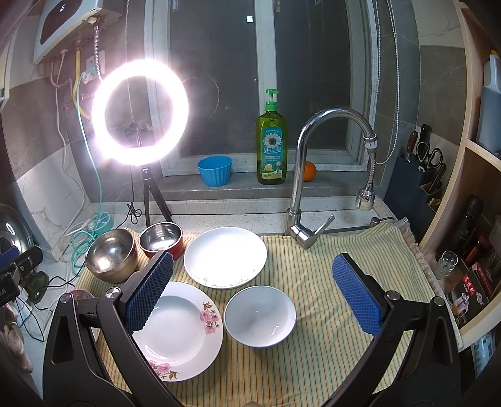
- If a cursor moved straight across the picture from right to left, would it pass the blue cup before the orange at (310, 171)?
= no
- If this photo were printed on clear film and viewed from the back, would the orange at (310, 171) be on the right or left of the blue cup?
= left
